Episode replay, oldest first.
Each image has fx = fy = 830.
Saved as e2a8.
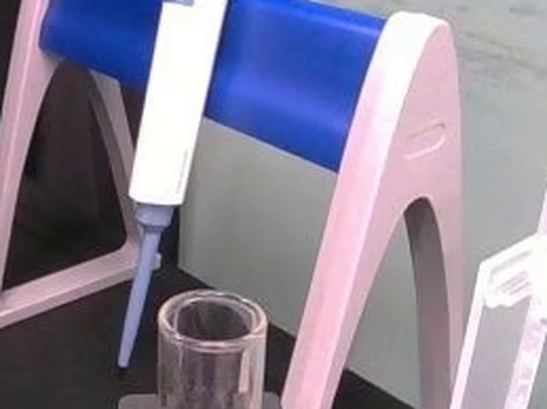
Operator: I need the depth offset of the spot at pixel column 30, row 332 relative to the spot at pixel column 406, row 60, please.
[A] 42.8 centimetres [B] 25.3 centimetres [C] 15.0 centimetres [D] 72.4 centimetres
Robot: B
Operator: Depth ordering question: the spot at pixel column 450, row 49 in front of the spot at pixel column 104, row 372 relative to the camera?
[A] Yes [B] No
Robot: A
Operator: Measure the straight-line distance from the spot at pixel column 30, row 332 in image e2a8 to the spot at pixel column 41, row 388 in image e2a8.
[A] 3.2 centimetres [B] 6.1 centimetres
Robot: B
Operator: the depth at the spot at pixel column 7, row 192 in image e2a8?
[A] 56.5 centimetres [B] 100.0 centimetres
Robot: A
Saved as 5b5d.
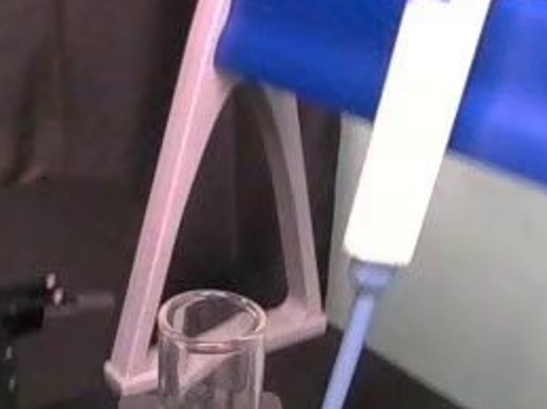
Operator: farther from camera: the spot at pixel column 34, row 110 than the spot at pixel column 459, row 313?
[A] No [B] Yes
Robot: A
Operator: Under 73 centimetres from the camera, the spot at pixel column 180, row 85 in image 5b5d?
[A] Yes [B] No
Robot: A
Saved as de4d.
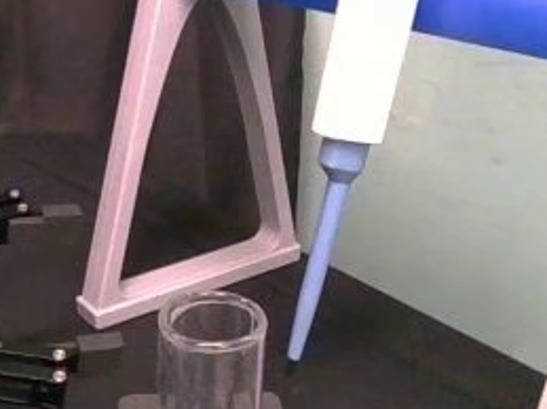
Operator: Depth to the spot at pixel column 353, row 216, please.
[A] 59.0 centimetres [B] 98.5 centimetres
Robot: B
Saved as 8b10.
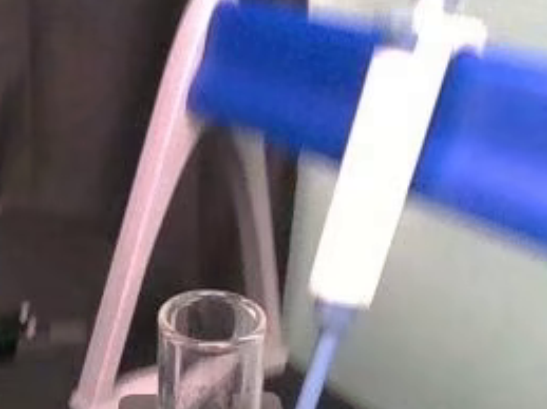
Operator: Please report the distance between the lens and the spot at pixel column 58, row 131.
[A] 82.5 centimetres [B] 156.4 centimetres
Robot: A
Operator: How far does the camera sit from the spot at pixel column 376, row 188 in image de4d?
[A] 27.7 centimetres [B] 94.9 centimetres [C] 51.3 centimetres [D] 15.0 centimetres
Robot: B
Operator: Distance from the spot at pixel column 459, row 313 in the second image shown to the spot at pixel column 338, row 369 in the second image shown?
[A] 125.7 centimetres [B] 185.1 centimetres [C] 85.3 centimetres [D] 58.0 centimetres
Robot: D
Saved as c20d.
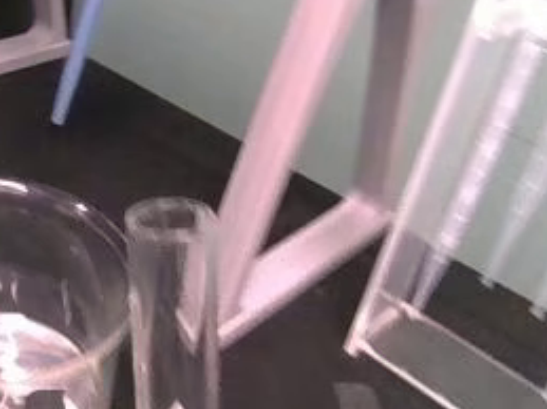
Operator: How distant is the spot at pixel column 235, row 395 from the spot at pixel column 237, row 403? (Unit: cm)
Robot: 0.4 centimetres
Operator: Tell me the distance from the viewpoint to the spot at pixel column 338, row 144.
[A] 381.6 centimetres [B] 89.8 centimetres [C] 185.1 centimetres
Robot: B
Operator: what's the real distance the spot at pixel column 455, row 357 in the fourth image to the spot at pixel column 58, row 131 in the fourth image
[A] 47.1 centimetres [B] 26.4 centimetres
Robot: A
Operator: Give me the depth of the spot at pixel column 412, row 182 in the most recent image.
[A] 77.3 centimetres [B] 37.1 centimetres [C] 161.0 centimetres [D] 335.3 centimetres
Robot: B
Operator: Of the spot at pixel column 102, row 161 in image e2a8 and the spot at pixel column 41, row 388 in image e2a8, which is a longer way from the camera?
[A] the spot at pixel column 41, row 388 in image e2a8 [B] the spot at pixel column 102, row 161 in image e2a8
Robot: B
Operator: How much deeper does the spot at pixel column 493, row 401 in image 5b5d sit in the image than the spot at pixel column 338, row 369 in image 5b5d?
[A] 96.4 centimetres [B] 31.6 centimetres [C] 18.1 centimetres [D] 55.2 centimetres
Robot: D
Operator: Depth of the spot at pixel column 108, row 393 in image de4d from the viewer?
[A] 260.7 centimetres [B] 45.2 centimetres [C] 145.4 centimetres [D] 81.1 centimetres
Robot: B
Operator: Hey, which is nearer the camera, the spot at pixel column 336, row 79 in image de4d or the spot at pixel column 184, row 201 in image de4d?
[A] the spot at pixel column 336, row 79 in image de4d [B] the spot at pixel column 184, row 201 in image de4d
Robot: A
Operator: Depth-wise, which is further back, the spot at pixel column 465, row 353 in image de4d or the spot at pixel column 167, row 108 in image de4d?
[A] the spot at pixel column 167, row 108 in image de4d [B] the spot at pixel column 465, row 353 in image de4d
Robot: A
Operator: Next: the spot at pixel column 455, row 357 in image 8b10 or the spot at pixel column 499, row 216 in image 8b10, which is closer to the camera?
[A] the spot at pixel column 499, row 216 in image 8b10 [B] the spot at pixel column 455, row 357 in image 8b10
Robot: A
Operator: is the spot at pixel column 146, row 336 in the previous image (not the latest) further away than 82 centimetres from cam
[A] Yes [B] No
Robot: B
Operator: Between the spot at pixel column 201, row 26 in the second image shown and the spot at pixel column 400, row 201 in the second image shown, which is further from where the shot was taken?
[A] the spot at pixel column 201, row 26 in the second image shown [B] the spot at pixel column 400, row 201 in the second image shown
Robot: A
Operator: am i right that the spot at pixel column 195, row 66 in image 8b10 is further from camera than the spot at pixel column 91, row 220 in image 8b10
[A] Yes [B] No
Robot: B
